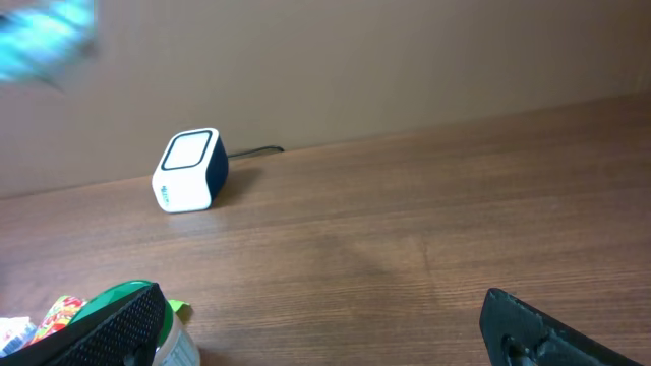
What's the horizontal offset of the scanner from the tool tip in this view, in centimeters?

left by 19.7 centimeters

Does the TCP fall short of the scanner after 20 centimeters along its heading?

yes

